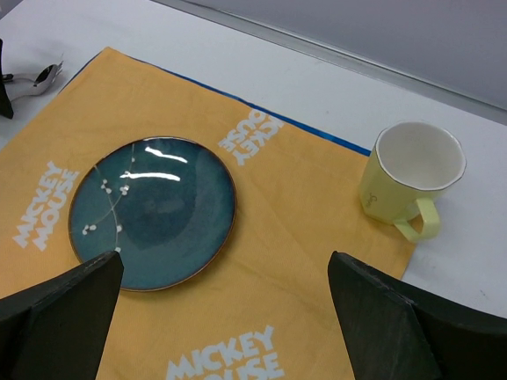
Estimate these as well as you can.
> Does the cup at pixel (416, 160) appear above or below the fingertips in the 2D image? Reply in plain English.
The cup at pixel (416, 160) appears above the fingertips in the 2D image.
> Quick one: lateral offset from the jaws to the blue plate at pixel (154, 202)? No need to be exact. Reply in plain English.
Something like 0.09m to the left.
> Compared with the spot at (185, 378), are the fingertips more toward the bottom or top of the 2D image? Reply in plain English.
The fingertips are nearer the top of the 2D image than the spot at (185, 378).
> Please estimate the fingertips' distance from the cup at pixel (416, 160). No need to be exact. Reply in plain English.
Roughly 0.30m.
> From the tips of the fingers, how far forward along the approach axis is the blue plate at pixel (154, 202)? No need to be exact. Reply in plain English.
Around 0.22m to go.
